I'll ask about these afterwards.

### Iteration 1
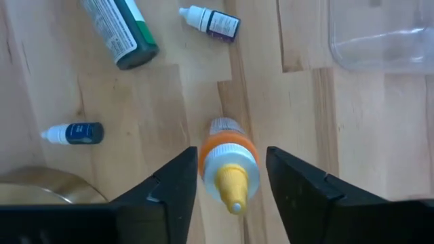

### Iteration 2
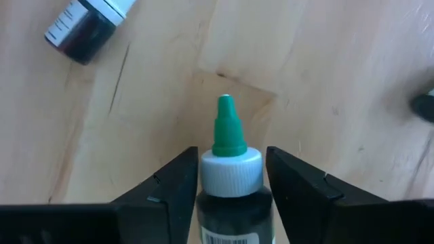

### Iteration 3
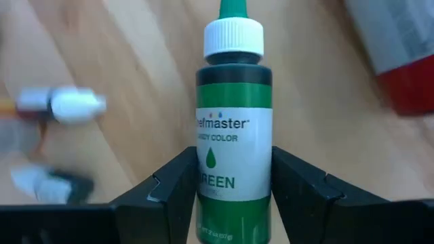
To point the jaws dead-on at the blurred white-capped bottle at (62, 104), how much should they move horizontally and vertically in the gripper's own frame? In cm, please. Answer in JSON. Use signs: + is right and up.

{"right_cm": -9, "up_cm": 2}


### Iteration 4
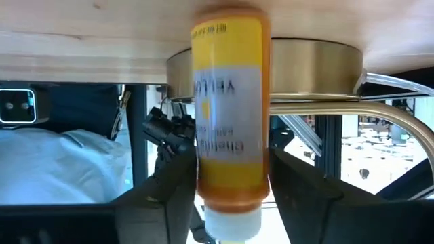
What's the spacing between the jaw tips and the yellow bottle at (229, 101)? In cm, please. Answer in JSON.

{"answer_cm": 4}


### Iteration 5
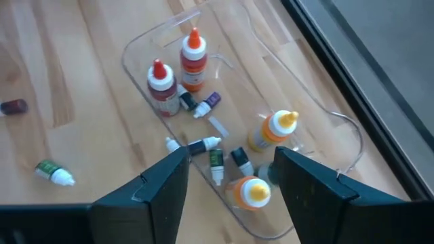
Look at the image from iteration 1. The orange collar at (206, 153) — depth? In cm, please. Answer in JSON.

{"answer_cm": 11}

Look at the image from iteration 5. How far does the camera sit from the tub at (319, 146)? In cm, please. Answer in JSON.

{"answer_cm": 34}

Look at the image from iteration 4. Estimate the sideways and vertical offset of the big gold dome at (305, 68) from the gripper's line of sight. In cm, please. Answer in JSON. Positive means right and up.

{"right_cm": 4, "up_cm": 4}

